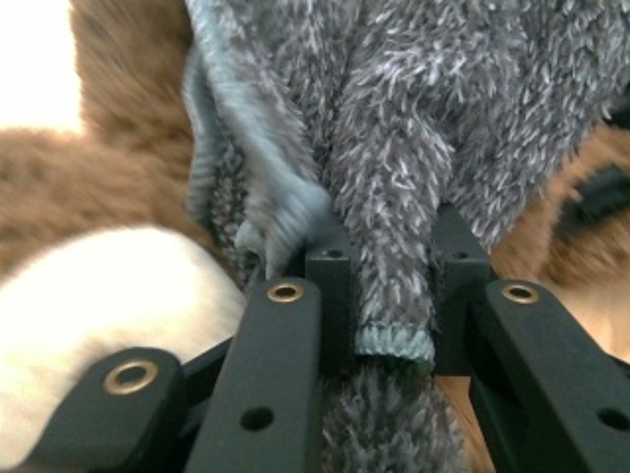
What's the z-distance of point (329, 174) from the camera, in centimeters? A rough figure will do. 10cm
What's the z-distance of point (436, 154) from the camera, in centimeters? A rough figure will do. 10cm
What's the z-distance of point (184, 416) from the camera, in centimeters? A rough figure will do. 7cm
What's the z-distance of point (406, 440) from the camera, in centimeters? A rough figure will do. 8cm
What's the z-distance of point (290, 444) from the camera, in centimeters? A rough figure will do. 5cm
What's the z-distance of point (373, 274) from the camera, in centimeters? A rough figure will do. 9cm
